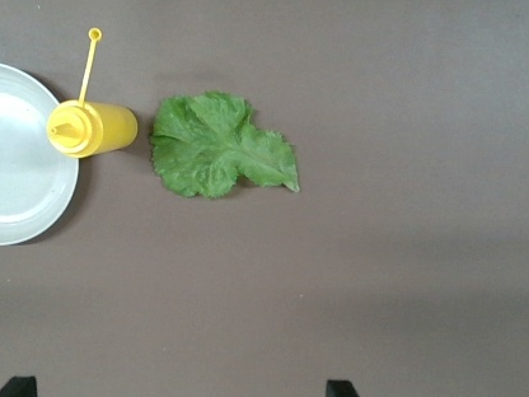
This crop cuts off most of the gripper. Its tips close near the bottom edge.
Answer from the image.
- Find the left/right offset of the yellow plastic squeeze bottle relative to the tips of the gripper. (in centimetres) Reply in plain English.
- Laterally, the yellow plastic squeeze bottle lies away from the gripper tips by 9.3cm left.
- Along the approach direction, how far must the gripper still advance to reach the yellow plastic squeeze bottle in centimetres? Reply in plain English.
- The along-axis distance from the fingertips to the yellow plastic squeeze bottle works out to 23.8cm.
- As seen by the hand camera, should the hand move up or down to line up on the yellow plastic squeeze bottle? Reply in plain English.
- Pointing the TCP at the yellow plastic squeeze bottle means moving it in the image up.
